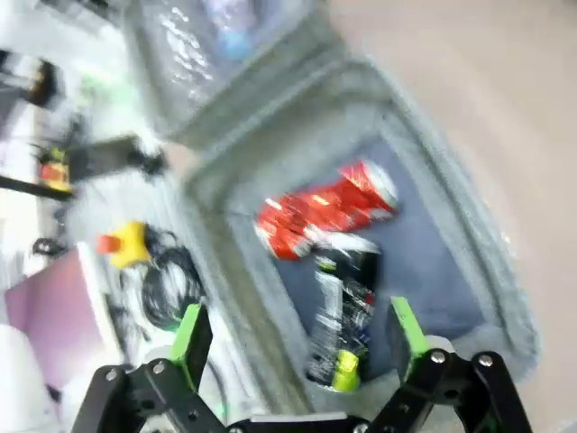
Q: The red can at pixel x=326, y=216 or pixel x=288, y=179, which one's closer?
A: red can at pixel x=326, y=216
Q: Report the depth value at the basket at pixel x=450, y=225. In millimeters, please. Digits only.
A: 265
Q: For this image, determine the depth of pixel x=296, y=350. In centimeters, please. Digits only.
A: 31.1
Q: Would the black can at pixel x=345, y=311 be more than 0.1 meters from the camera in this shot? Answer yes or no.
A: Yes
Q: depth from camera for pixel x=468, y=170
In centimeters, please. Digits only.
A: 27.3
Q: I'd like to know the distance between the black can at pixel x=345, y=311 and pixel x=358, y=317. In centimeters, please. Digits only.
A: 1.3
